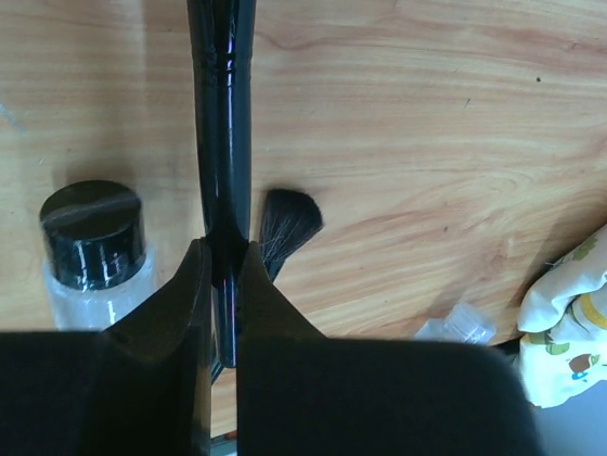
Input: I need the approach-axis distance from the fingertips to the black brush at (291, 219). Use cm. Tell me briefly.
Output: That'd be 3.2 centimetres.
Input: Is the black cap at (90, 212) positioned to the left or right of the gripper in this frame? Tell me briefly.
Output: The black cap at (90, 212)? left.
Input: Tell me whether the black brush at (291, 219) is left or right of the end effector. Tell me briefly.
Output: It's right for the black brush at (291, 219).
